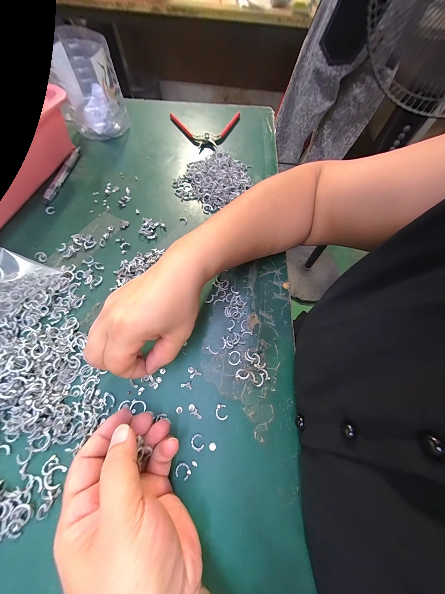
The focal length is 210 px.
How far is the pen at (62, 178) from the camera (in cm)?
34.6
